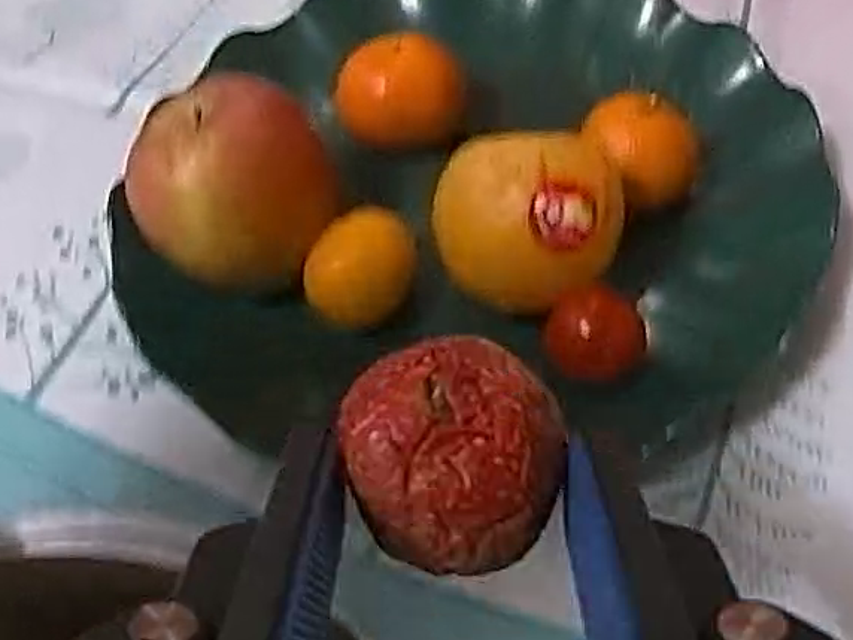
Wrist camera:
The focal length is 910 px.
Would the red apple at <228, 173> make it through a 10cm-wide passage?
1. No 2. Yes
2. Yes
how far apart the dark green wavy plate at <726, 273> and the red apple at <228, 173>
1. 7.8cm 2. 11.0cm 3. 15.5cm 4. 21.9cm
3. 15.5cm
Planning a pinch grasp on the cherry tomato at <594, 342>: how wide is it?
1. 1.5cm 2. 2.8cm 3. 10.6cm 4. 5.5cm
2. 2.8cm
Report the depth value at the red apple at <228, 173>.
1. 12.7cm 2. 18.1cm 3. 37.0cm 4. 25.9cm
4. 25.9cm
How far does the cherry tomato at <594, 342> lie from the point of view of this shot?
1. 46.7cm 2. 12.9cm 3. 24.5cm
3. 24.5cm
